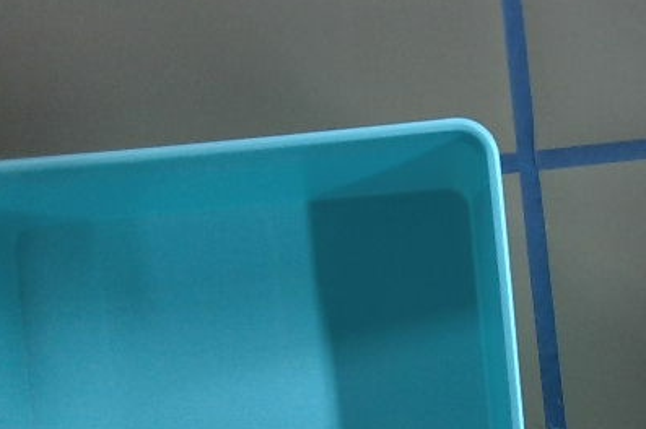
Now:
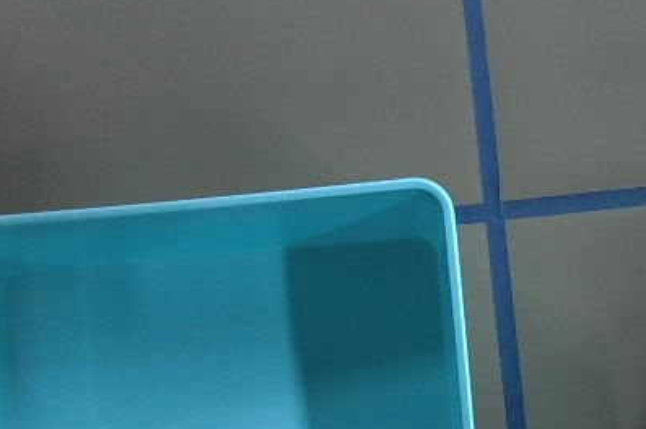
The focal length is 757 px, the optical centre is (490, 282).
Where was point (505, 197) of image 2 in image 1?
[540, 146]
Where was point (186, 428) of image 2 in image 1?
[208, 388]
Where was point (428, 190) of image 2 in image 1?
[472, 133]
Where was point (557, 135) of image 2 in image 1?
[594, 80]
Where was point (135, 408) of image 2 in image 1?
[155, 368]
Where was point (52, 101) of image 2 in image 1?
[59, 44]
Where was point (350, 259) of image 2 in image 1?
[377, 212]
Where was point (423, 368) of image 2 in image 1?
[455, 326]
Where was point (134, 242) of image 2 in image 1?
[151, 193]
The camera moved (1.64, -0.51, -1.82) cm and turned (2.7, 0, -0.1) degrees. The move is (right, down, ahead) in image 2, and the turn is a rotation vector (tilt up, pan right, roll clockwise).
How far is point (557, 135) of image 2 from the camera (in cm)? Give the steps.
Match in image 1: (594, 80)
Lens distortion: small
Corrected for the turn = (594, 80) rotated by (-2.7, 0, 0.1) degrees = (593, 118)
Parallax in x = 593 - 557 = 36 px
Pixels from centre = 593 - 490 = 103 px
Depth = (focal length · move right - pixels from centre · move ahead) / parallax = (757 · 1.64 - 103 · (-1.82)) / 36 = (1241.48 - (-187.46)) / 36 = 1428.94 / 36 = 39.7 cm
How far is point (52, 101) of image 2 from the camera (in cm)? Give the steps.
Match in image 1: (59, 44)
Lens distortion: small
Corrected for the turn = (59, 44) rotated by (-2.7, 0, 0.1) degrees = (65, 82)
Parallax in y = 82 - 101 = -19 px
Pixels from centre = 82 - 282 = -200 px
Depth = (focal length · move down - pixels from centre · move ahead) / parallax = (757 · (-0.51) - (-200) · (-1.82)) / (-19) = (-386.07 - 364) / (-19) = -750.07 / (-19) = 39.5 cm
